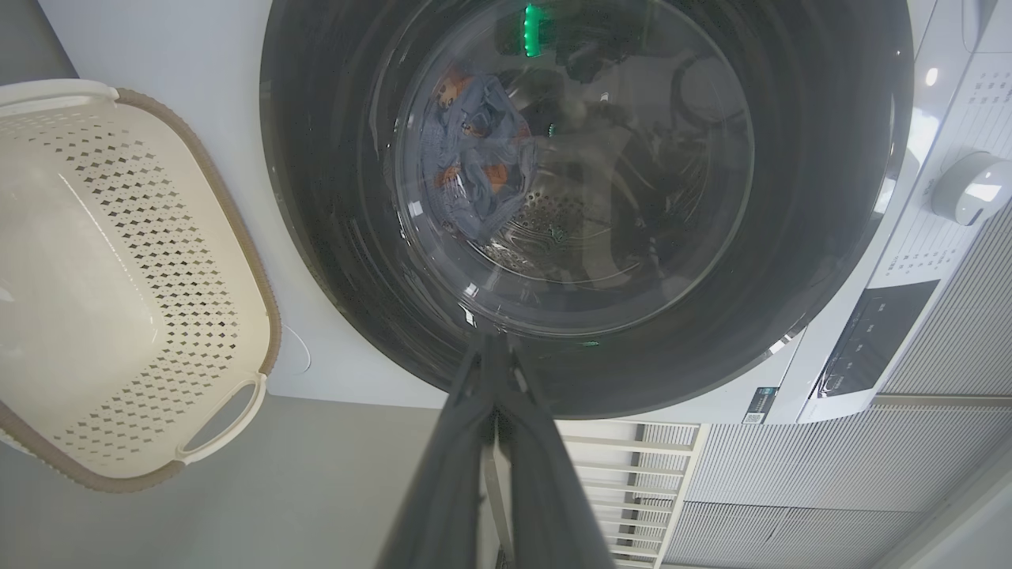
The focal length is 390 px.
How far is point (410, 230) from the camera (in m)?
0.360
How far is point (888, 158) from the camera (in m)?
0.247
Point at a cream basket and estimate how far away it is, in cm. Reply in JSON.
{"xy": [142, 325], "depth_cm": 40.2}
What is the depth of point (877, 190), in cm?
25.8
